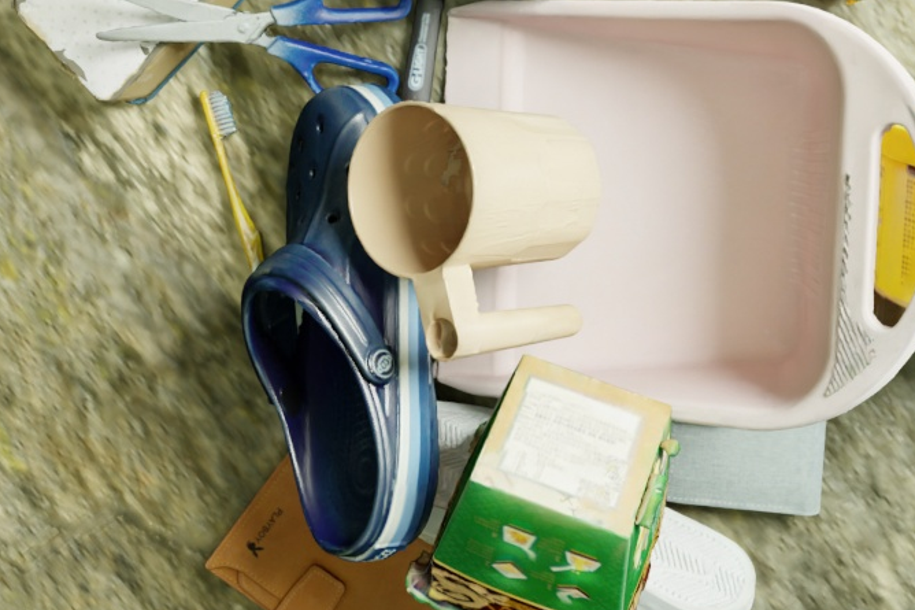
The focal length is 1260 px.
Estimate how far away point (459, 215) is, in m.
0.582
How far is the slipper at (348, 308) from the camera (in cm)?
66.1
